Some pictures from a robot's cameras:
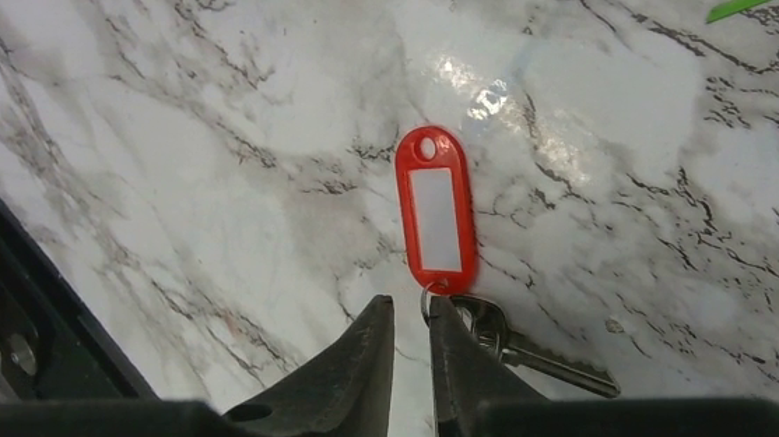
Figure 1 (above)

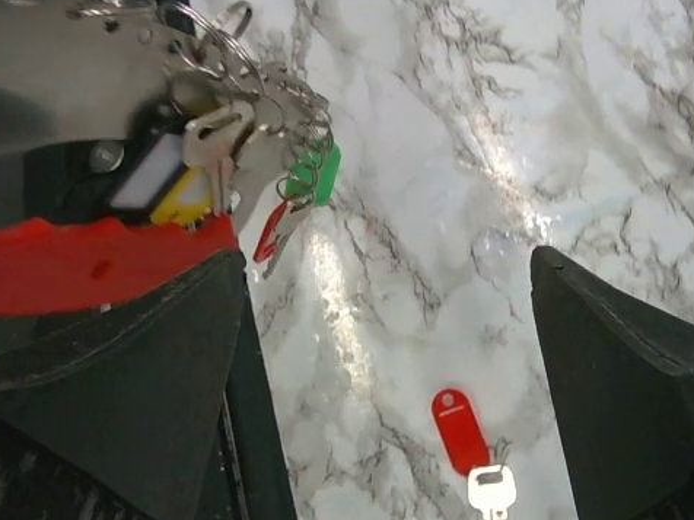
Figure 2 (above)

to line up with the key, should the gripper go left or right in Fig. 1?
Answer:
right
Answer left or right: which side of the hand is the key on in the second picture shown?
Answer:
right
